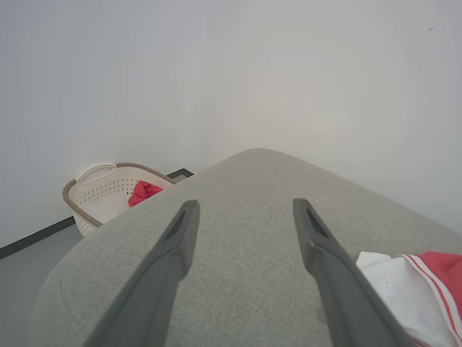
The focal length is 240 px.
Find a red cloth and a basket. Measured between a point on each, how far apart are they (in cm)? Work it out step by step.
Red cloth: pixel (145, 189), depth ≈ 68.6 cm
Basket: pixel (95, 195), depth ≈ 64.4 cm
Offset across the image ≈ 12.2 cm
Depth offset = 68.6 - 64.4 = 4.2 cm
Total distance = sqrt(offset across the image^2 + depth offset^2) = sqrt(12.2^2 + 4.2^2) = 12.9 cm
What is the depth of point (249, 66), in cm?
67.4
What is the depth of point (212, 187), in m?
0.369
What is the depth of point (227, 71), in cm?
71.2
